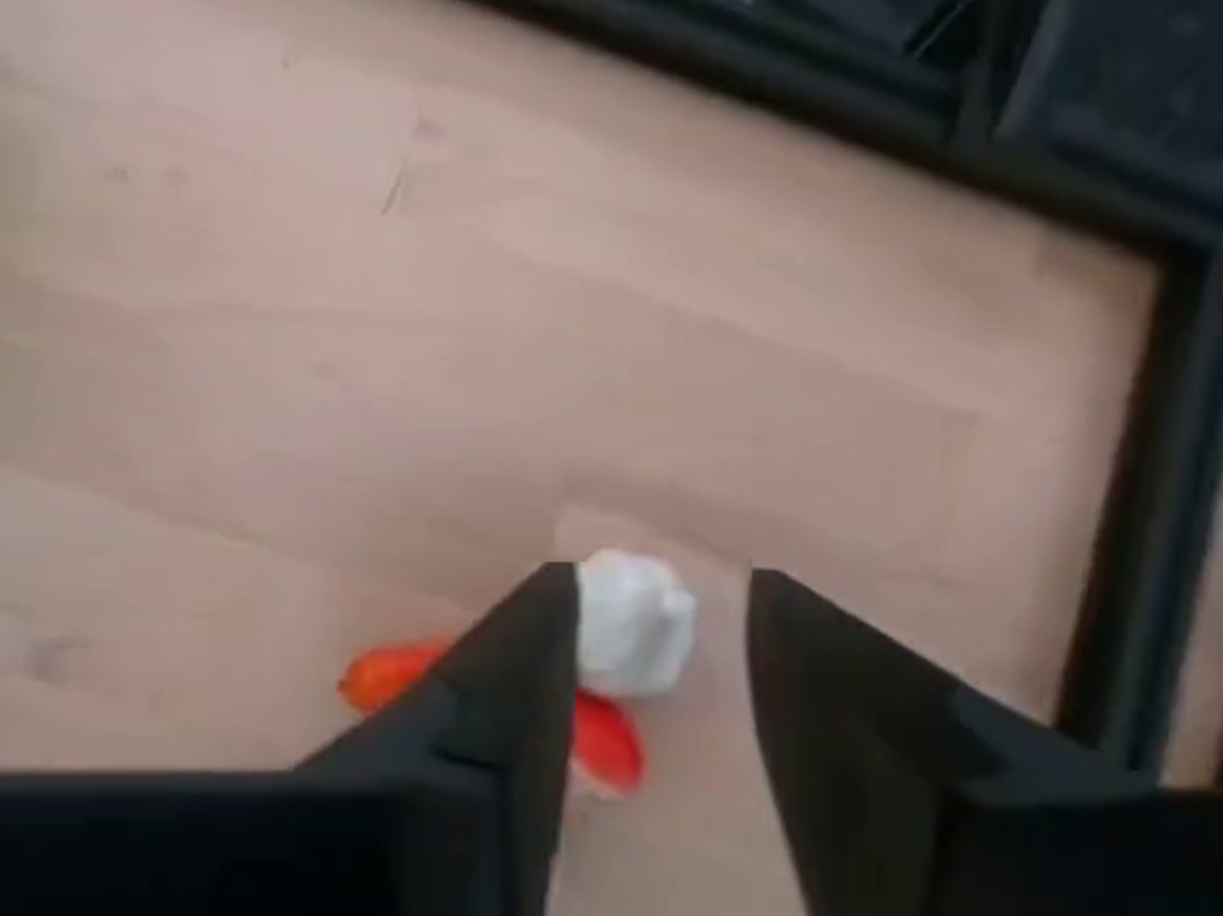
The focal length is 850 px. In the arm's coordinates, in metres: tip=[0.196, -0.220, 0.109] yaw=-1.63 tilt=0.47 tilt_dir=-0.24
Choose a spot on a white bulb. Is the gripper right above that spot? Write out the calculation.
White bulb: pixel (633, 625)
Where the gripper would land: (595, 570)
Error right in the picture ≈ 0.009 m
Error up in the picture ≈ -0.013 m
Picture right, in the arm's axes = (cos(yaw), sin(yaw)) = (cos(-1.63), sin(-1.63)) = (-0.059, -0.998)
Picture up, in the arm's axes = (-sin(yaw), cos(yaw)) = (0.998, -0.059)
Move = error right × picture right + error up × picture up = 0.009 × (-0.059, -0.998) + (-0.013) × (0.998, -0.059) = (-0.014, -0.008) m
New position = tip + move = (0.196, -0.220) + (-0.014, -0.008) = (0.182, -0.228) m
Length of the move = √((-0.014)² + (-0.008)²) = 0.016 m
Lined up (within 0.02 m)? 0.016 < 0.02, so yes
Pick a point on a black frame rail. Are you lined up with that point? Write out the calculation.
Black frame rail: pixel (1161, 500)
Where the gripper would land: (595, 570)
Error right in the picture ≈ 0.161 m
Error up in the picture ≈ 0.019 m
Picture right, in the arm's axes = (cos(yaw), sin(yaw)) = (cos(-1.63), sin(-1.63)) = (-0.059, -0.998)
Picture up, in the arm's axes = (-sin(yaw), cos(yaw)) = (0.998, -0.059)
Move = error right × picture right + error up × picture up = 0.161 × (-0.059, -0.998) + 0.019 × (0.998, -0.059) = (0.009, -0.162) m
New position = tip + move = (0.196, -0.220) + (0.009, -0.162) = (0.205, -0.382) m
Length of the move = √(0.009² + (-0.162)²) = 0.162 m
Lined up (within 0.02 m)? 0.162 ≥ 0.02, so no
